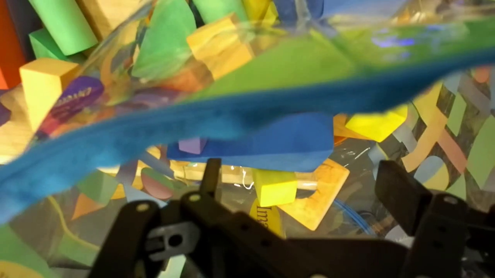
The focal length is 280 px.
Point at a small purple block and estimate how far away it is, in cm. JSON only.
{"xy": [191, 146], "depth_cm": 25.1}
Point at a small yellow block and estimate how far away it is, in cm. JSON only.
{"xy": [375, 126], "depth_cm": 25.0}
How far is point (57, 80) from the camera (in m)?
0.267
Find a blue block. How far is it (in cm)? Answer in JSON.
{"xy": [289, 147], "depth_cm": 23.3}
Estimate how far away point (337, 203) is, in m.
0.294
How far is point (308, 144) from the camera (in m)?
0.228
